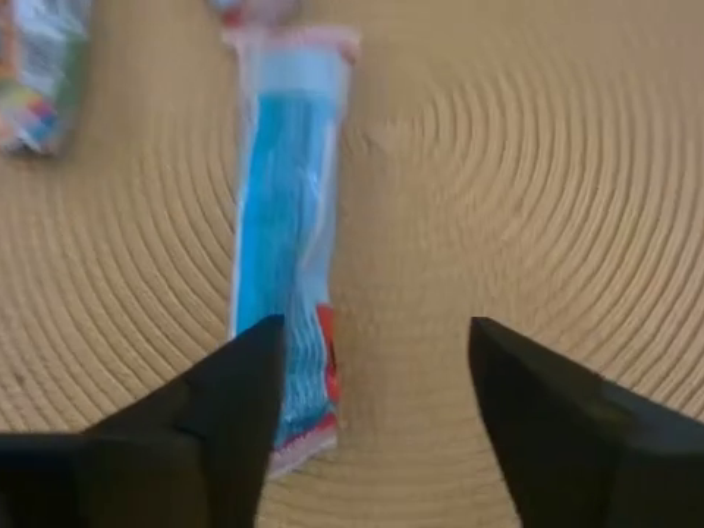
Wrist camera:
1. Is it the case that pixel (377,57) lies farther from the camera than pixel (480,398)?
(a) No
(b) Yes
b
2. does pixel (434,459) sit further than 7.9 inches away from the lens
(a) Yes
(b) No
b
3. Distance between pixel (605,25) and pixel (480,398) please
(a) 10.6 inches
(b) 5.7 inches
b
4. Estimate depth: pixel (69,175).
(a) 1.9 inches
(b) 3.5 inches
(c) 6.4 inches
c
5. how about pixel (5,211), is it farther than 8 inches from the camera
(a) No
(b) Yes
a
